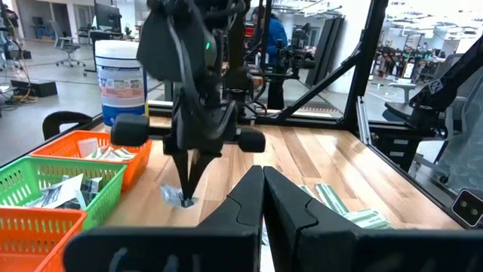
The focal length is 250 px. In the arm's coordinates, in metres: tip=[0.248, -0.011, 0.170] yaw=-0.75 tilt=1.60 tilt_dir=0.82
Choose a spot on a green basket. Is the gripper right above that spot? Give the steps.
Green basket: at (31, 174)
Spot straight below the gripper: below the image
Offset right in the image ≈ -0.317 m
Offset up in the image ≈ 0.227 m
Image right, in the arm's axes = (cos(yaw), sin(yaw)) = (cos(-0.75), sin(-0.75)) = (0.732, -0.682)
Image up, in the arm's axes = (-sin(yaw), cos(yaw)) = (0.682, 0.732)
Move = offset right * image right + offset up * image up = -0.317 * (0.732, -0.682) + 0.227 * (0.682, 0.732) = (-0.077, 0.382) m
New position = tip + move = (0.248, -0.011) + (-0.077, 0.382) = (0.171, 0.371) m
Distance to move = sqrt((-0.077)^2 + 0.382^2) = 0.390 m
Lined up (within 0.02 m)? 0.390 >= 0.02, so no
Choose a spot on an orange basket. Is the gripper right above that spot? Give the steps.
Orange basket: at (38, 230)
Spot straight below the gripper: below the image
Offset right in the image ≈ -0.221 m
Offset up in the image ≈ 0.118 m
Image right, in the arm's axes = (cos(yaw), sin(yaw)) = (cos(-0.75), sin(-0.75)) = (0.732, -0.682)
Image up, in the arm's axes = (-sin(yaw), cos(yaw)) = (0.682, 0.732)
Move = offset right * image right + offset up * image up = -0.221 * (0.732, -0.682) + 0.118 * (0.682, 0.732) = (-0.081, 0.237) m
New position = tip + move = (0.248, -0.011) + (-0.081, 0.237) = (0.167, 0.226) m
Distance to move = sqrt((-0.081)^2 + 0.237^2) = 0.250 m
Lined up (within 0.02 m)? 0.250 >= 0.02, so no
